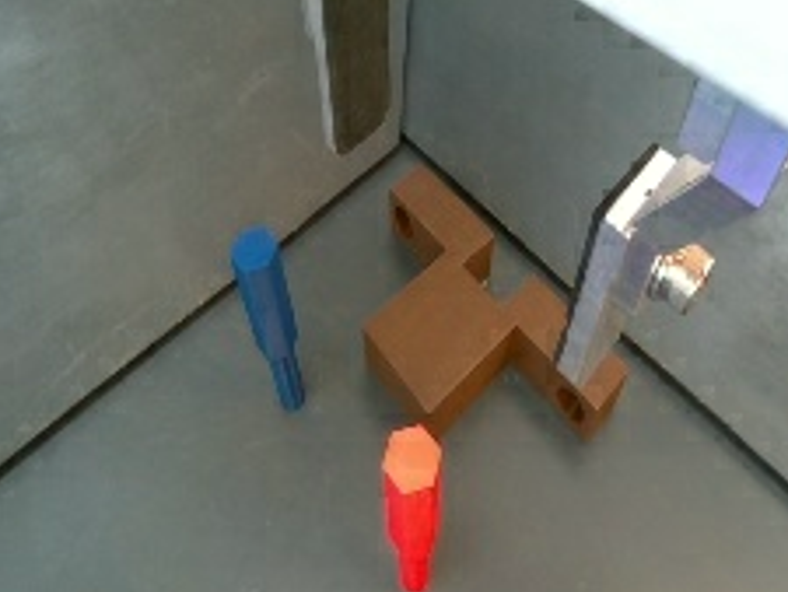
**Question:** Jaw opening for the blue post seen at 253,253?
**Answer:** 1.9 cm

